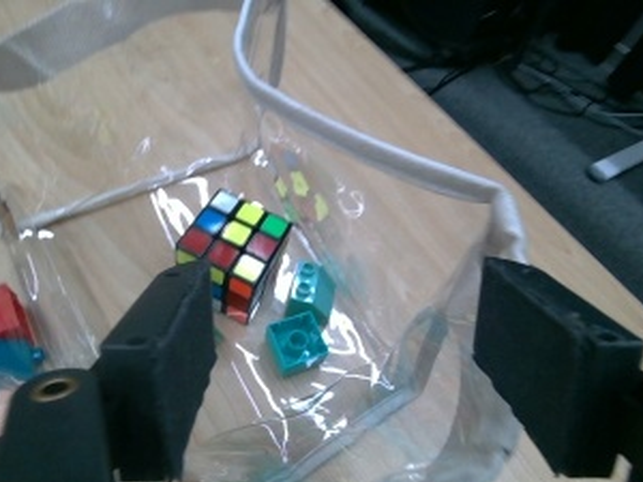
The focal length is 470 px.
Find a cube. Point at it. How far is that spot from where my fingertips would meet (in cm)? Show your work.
Where the fingertips would meet: pixel (342, 284), depth ≈ 11.2 cm
Cube: pixel (234, 236), depth ≈ 29.2 cm
Ahead = object depth − fingertip depth = 29.2 − 11.2 = 18.0 cm
Right of the fingertips ≈ -5.3 cm
Down from the fingertips ≈ -1.9 cm
Distance = √(ahead² + right² + down²) = √(18.0² + (-5.3)² + (-1.9)²) = 18.9 cm
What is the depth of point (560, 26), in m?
1.91
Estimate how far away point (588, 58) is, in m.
1.94
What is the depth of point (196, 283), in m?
0.09
